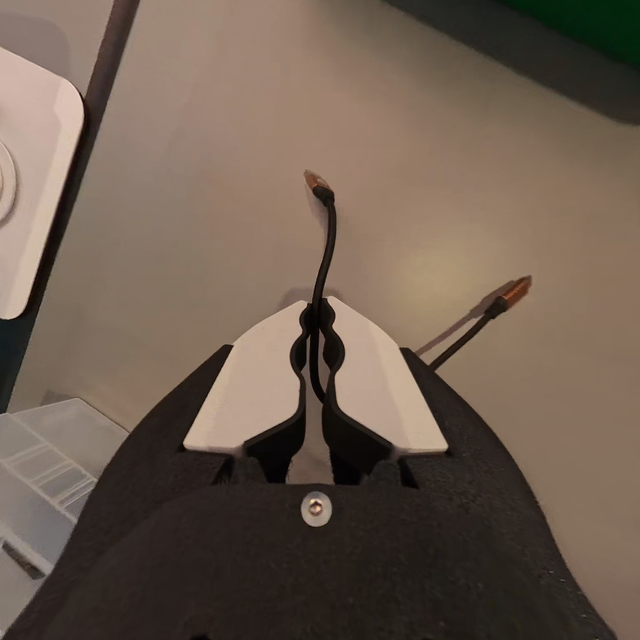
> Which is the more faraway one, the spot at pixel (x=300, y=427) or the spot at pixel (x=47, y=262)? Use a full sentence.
Between the spot at pixel (x=300, y=427) and the spot at pixel (x=47, y=262), the object deeper in the scene is the spot at pixel (x=47, y=262).
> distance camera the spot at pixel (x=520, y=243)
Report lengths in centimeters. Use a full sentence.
The z-distance from the camera to the spot at pixel (x=520, y=243) is 17.4 cm.
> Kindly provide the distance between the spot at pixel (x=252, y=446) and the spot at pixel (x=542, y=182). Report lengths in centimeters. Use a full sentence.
The segment joining the spot at pixel (x=252, y=446) and the spot at pixel (x=542, y=182) has a length of 22.1 cm.
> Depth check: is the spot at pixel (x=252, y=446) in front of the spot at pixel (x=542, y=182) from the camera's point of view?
Yep.
